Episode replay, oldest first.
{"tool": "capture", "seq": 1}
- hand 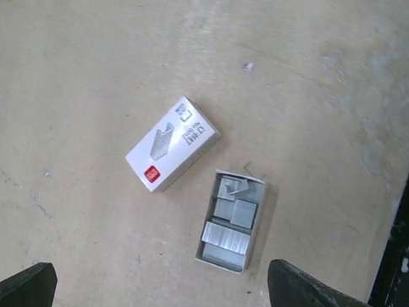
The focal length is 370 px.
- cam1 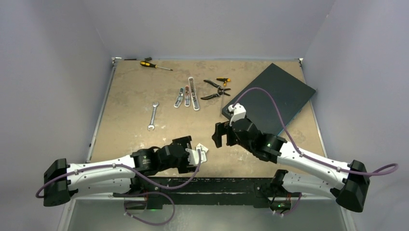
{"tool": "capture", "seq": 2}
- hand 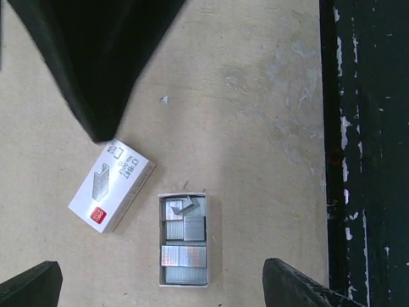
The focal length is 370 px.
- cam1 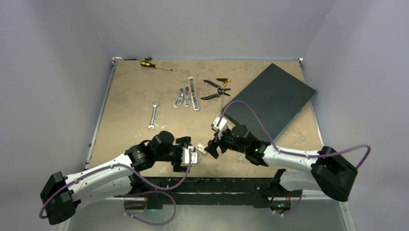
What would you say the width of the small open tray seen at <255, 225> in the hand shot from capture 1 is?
approximately 1.2 inches
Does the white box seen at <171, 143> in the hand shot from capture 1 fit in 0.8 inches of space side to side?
no
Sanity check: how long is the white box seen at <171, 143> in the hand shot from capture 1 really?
approximately 2.2 inches
